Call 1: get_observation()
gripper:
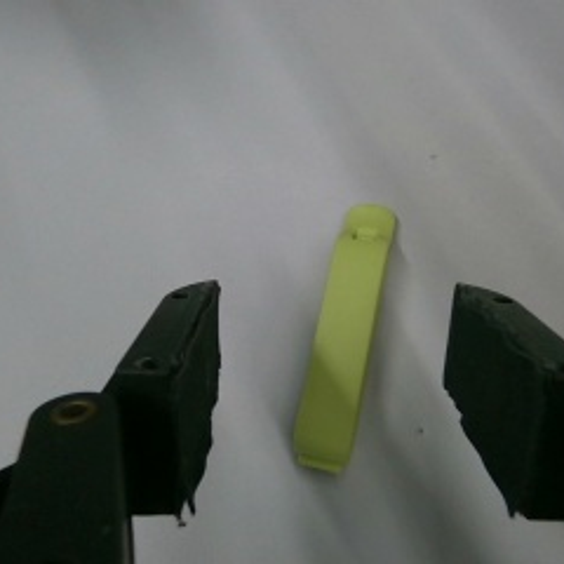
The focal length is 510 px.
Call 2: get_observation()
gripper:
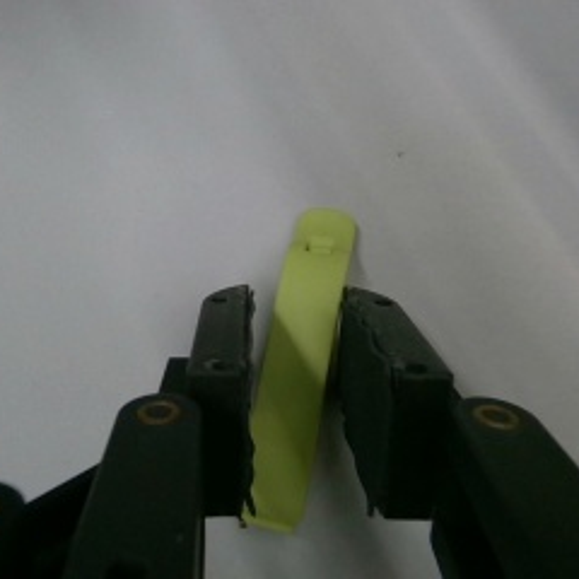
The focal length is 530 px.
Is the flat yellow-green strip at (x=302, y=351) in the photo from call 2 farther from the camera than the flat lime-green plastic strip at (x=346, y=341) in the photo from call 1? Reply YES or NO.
NO.
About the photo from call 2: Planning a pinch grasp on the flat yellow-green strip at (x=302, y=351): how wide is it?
About 1.1 cm.
